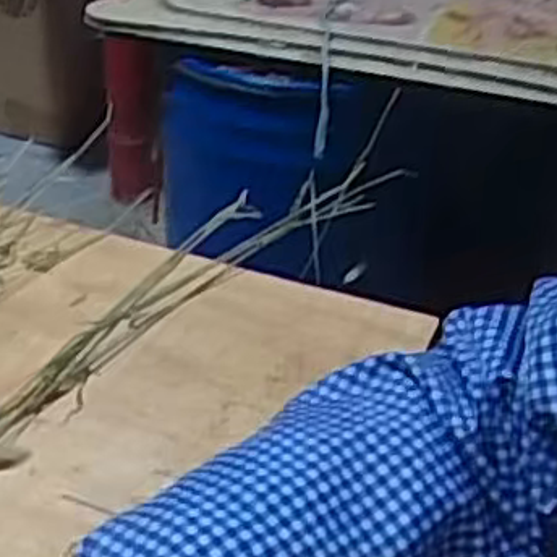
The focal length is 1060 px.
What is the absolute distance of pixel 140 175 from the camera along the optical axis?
1.896 meters

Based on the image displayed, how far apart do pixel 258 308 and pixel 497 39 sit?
26.19 inches

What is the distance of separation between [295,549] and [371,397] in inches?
3.61

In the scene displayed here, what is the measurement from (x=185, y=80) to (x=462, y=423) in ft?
2.835

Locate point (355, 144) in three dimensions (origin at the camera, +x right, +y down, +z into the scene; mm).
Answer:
(86, -150, 1202)

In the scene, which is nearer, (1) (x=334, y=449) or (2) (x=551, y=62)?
(1) (x=334, y=449)

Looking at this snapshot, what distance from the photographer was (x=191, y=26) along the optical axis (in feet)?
4.039

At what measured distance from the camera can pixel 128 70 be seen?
5.672 feet

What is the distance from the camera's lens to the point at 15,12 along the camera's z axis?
6.473 ft

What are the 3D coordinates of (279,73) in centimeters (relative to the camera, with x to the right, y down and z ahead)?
(0.1, -22.6, 117.7)

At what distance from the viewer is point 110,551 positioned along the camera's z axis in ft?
1.202

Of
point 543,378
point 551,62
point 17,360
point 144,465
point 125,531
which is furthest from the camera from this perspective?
point 551,62

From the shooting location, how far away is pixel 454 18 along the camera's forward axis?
4.189ft

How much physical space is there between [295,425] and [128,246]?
1.042ft

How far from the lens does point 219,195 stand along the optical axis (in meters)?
1.216

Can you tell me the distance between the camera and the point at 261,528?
0.370 metres

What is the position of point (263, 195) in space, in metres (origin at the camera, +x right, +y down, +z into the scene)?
(-0.018, -0.095, 1.217)

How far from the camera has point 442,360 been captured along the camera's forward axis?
0.448 metres

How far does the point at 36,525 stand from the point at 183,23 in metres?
0.842

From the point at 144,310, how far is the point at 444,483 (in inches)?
11.55

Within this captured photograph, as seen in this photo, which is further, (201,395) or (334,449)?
(201,395)

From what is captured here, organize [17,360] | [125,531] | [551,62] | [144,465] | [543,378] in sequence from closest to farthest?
[125,531] → [543,378] → [144,465] → [17,360] → [551,62]

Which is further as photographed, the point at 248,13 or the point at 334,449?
the point at 248,13
